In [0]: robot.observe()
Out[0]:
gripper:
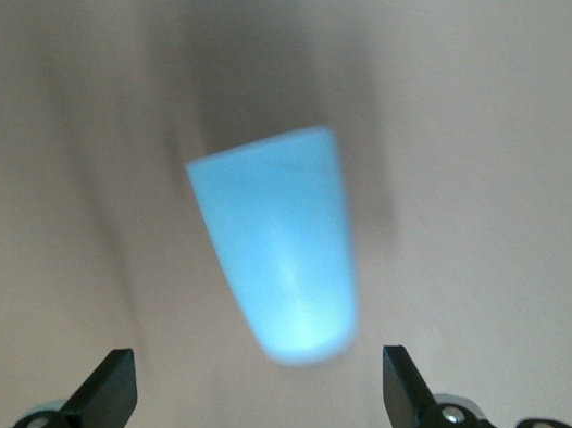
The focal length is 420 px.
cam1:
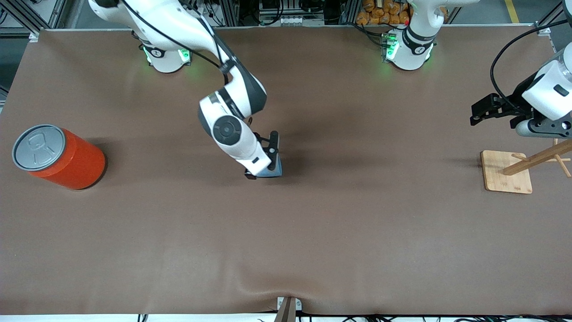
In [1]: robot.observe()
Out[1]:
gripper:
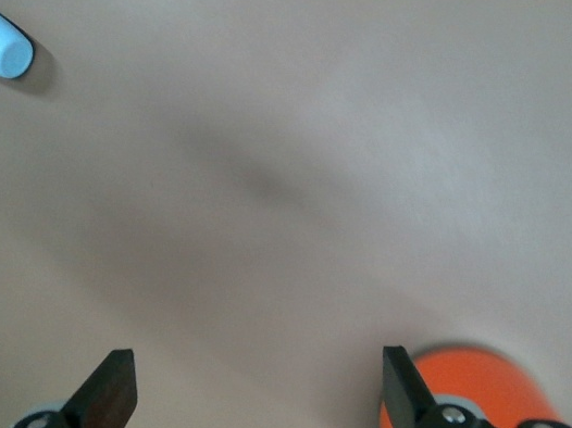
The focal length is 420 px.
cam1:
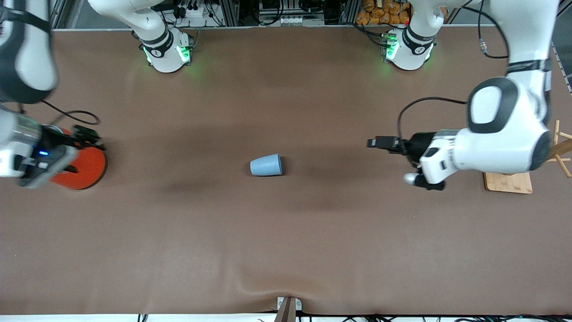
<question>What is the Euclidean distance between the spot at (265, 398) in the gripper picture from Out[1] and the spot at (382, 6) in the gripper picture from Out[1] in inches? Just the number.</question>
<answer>18.6</answer>
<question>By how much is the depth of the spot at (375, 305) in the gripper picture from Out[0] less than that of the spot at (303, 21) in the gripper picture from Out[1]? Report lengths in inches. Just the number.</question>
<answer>7.9</answer>
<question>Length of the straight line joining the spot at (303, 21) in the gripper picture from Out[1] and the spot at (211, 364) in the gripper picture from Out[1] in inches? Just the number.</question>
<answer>16.6</answer>
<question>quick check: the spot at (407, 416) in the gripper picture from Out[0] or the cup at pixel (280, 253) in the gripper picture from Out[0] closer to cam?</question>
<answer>spot at (407, 416) in the gripper picture from Out[0]</answer>
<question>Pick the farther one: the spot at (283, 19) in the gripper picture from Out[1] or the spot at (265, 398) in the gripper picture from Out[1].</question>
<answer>spot at (265, 398) in the gripper picture from Out[1]</answer>
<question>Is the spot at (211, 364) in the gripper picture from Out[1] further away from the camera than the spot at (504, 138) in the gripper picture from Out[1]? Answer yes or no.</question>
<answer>Yes</answer>
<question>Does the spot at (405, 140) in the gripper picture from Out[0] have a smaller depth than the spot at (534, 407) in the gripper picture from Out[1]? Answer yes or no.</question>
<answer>Yes</answer>
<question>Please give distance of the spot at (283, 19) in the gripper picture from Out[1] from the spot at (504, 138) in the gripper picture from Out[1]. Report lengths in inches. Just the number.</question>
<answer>10.5</answer>
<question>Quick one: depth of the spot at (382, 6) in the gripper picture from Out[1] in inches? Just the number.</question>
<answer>16.9</answer>
